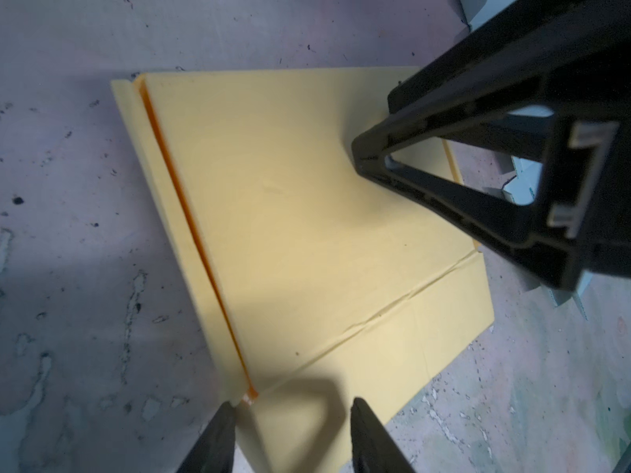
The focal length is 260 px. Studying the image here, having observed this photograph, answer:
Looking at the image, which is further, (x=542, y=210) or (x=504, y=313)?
(x=504, y=313)

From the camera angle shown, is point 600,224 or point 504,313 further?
point 504,313

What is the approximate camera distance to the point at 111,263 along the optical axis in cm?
10.3

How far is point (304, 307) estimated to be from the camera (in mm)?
97

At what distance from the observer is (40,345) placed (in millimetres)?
86

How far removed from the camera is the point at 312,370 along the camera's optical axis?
9.4cm

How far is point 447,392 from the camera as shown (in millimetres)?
188

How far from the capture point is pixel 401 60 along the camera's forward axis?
0.748 ft

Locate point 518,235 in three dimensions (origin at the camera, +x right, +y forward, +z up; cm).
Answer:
(6.2, 8.8, 0.0)

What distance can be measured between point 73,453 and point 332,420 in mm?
97

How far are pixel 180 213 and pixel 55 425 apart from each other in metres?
0.087

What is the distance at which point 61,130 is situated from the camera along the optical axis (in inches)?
4.08

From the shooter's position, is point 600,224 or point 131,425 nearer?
point 600,224

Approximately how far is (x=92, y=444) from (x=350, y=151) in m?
0.152

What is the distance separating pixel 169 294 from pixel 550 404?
33.6cm

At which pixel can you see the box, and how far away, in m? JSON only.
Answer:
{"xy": [312, 225], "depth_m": 0.106}

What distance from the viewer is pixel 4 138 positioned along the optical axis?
0.094m

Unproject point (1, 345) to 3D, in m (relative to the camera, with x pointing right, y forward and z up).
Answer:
(-0.112, 0.081, -0.036)
